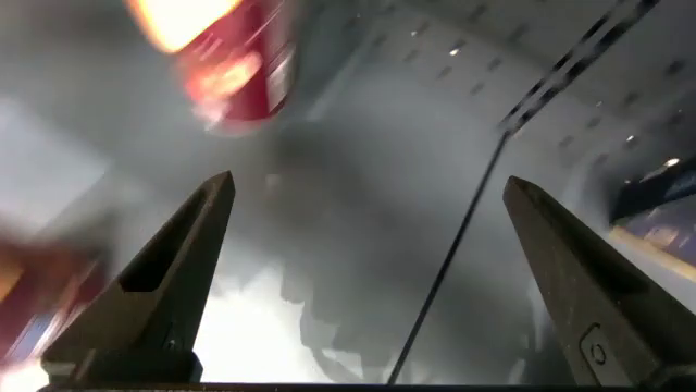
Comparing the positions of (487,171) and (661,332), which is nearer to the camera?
(661,332)

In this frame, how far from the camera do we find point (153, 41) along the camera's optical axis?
268 mm

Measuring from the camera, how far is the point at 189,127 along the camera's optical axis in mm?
244

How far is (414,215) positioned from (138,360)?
19.6cm

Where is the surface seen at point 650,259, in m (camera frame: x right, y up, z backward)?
(0.206, -0.043, -0.237)

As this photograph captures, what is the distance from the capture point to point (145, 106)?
0.810 feet

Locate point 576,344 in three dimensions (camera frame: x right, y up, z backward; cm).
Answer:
(5.6, -3.6, -8.5)

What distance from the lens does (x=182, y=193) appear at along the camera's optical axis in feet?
0.74

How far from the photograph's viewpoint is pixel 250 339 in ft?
0.66

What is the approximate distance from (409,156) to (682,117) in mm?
151

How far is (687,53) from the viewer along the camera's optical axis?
164mm

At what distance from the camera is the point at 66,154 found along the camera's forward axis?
229mm

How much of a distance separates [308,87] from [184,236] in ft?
0.65

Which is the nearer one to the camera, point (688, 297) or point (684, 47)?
point (684, 47)

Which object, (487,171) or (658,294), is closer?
(658,294)

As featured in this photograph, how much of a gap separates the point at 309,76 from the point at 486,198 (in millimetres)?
158

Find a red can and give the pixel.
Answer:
(235,65)

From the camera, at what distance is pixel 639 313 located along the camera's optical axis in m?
0.07
